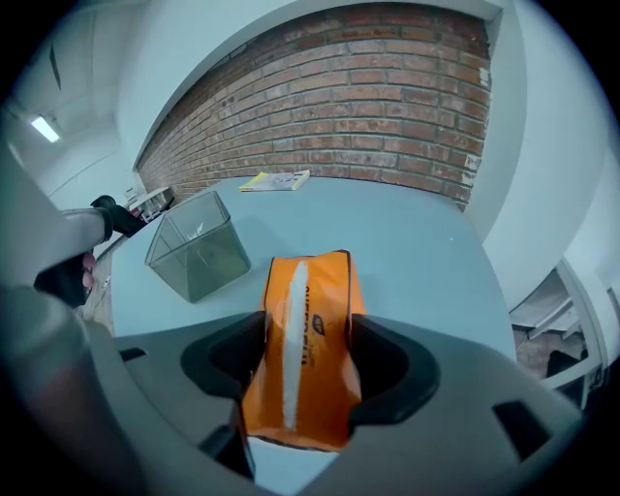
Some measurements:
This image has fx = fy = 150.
Am I right that the pack at pixel <305, 310> is closer to the camera than the holder at pixel <194, 247>, or not? (yes/no)
yes
how far away is the spot at pixel <243, 145> from the camera in this shot
A rough figure will do.
about 673 mm
distance camera the spot at pixel <341, 198>
A rough figure will do.
about 424 mm
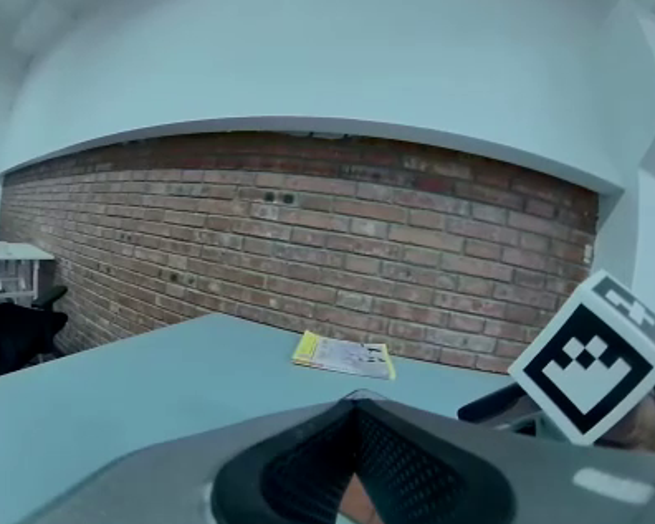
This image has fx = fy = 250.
Am I right that the spot at pixel <359, 366> is closer to the camera than the spot at pixel <243, 90>, or not? (yes/no)
yes
how far away is the yellow-edged booklet at pixel <343, 356> from the camera in this shot
A rough figure will do.
about 646 mm
distance camera the spot at pixel <152, 374>
A rough figure will do.
about 421 mm
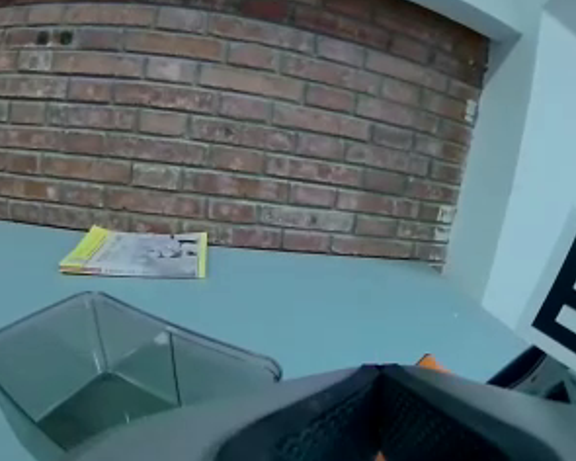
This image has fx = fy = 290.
how far away is the spot at pixel <227, 151> from the camera in this shot
A rough figure will do.
about 679 mm
distance camera the spot at pixel <153, 370>
A rough figure will do.
about 279 mm
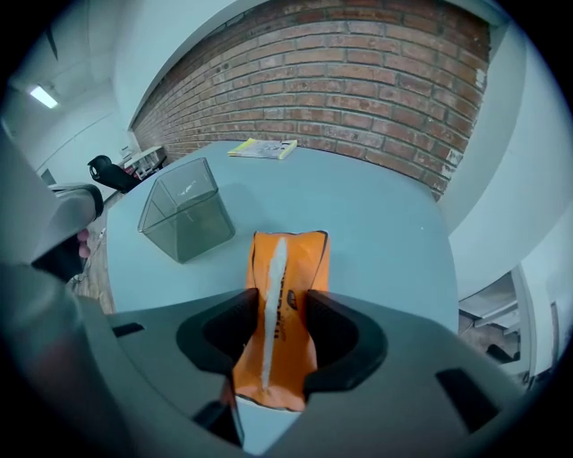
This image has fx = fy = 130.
how far away is the spot at pixel <353, 190> from the camera in this shot
A rough figure will do.
about 336 mm
distance camera the orange tissue pack at pixel <279, 295>
A rough figure will do.
about 93 mm
